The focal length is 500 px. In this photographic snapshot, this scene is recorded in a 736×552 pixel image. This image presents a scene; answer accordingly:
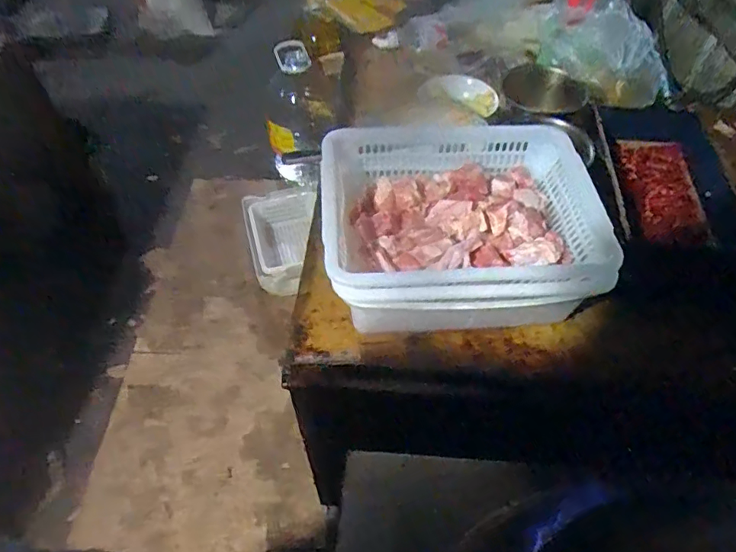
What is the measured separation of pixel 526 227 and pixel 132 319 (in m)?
1.330

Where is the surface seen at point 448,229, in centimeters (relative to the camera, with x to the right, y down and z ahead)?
(10.4, -5.9, 65.1)

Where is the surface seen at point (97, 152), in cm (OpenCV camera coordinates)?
(-78.5, -35.9, 146.5)

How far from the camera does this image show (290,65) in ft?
6.514

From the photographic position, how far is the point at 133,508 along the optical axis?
1280 millimetres

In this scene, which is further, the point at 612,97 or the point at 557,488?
the point at 612,97

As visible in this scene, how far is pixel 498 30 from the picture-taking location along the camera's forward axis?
1237 mm

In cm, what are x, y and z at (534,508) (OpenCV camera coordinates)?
(18.7, 26.1, 56.7)

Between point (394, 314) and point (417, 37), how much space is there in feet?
2.771

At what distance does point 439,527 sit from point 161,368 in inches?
45.00

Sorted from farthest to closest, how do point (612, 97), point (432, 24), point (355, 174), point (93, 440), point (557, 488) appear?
point (93, 440) > point (432, 24) > point (612, 97) > point (355, 174) > point (557, 488)

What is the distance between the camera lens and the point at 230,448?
136.6 cm

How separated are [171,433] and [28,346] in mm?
500

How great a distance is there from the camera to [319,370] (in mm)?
645

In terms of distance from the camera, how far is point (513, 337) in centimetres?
68.2

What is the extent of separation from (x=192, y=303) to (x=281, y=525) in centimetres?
71.0

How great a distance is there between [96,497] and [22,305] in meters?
0.614

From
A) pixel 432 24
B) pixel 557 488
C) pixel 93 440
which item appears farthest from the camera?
pixel 93 440

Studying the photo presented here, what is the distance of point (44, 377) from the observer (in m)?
1.469

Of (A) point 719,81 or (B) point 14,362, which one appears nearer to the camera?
(A) point 719,81

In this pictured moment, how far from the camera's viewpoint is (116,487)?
131.2 cm

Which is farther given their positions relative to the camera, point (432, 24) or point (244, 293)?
point (244, 293)

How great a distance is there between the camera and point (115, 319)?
158.0 centimetres
